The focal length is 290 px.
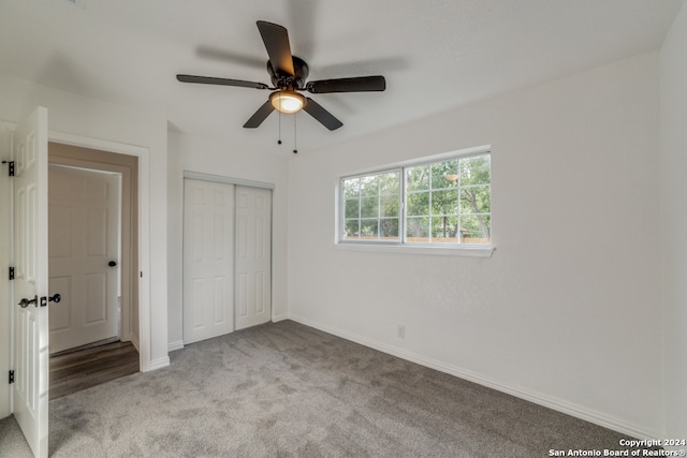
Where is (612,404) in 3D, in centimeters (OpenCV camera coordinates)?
(178, 117, 192)

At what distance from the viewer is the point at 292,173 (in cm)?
427

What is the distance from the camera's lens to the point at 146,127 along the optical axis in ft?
8.90

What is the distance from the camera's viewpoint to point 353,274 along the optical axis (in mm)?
3477

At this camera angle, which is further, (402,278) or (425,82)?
(402,278)

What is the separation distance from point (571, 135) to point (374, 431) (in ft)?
8.06

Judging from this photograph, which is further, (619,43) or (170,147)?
(170,147)

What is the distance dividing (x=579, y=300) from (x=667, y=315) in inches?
16.4

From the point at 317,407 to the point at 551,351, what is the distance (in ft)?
5.85

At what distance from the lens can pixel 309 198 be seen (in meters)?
4.01

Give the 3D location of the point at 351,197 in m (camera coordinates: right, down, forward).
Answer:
(0.10, -0.40, 3.69)

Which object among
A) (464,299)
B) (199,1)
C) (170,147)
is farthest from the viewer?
(170,147)

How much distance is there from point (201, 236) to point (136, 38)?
220 centimetres

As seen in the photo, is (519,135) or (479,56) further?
(519,135)

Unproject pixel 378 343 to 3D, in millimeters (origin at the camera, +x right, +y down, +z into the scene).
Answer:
(386, 1272, 3213)

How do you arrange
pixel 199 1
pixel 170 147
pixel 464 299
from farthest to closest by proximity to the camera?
pixel 170 147 > pixel 464 299 > pixel 199 1

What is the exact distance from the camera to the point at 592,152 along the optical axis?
2.00m

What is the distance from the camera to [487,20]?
1549 millimetres

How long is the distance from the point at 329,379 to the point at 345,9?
8.77ft

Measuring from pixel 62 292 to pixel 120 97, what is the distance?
2.24m

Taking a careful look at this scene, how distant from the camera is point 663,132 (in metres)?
1.72

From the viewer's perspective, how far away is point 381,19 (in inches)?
61.2

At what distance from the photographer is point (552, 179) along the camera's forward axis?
215 cm
